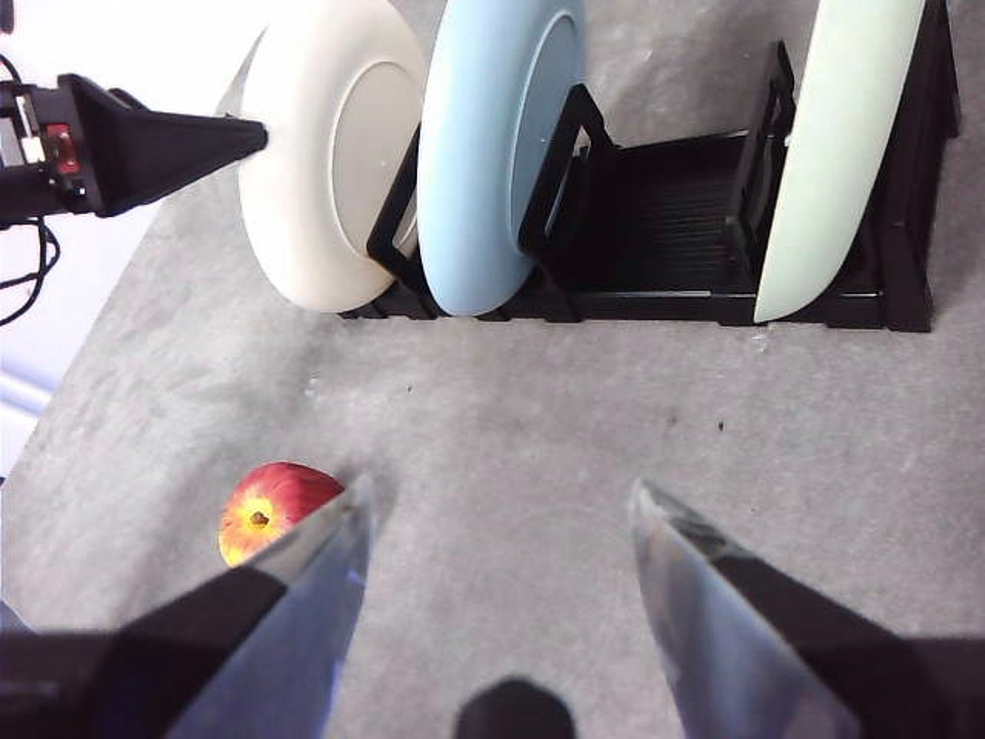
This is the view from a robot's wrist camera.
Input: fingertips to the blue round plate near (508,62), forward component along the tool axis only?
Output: 0.195 m
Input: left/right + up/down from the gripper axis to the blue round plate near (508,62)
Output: right: 0.002 m; up: 0.086 m
